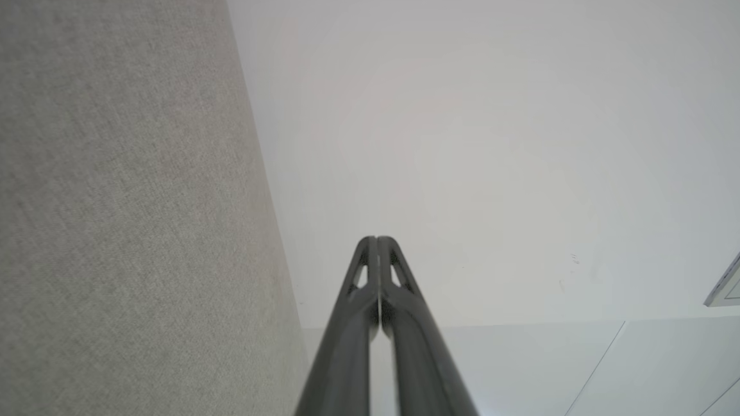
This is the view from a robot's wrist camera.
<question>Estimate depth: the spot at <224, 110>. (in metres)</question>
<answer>Around 0.289 m.</answer>
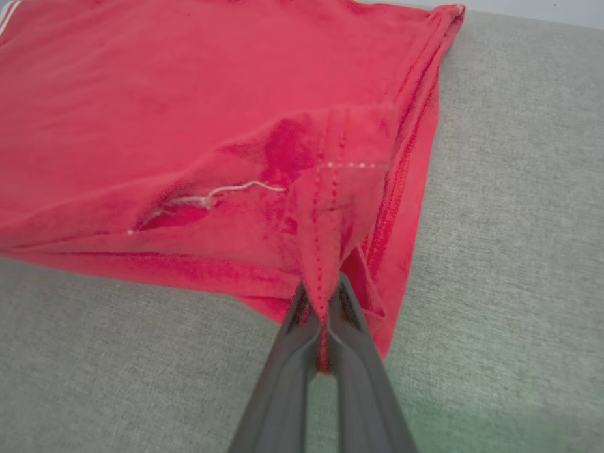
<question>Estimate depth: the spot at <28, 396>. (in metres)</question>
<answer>Around 0.134 m.</answer>
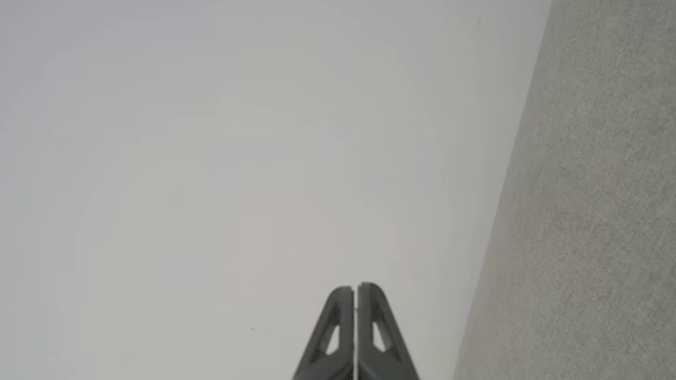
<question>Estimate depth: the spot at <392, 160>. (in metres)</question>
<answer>Around 0.572 m.</answer>
